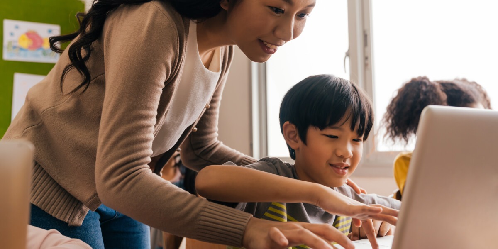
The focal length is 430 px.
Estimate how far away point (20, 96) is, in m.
2.861
